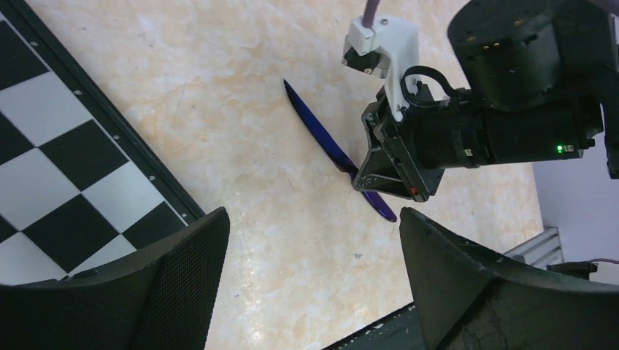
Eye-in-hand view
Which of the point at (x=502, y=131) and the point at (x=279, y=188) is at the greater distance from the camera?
the point at (x=279, y=188)
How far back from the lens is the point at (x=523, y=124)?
7.9 inches
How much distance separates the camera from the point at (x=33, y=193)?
7.2 inches
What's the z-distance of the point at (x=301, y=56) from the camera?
13.5 inches
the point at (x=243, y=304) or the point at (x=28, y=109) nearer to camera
the point at (x=28, y=109)
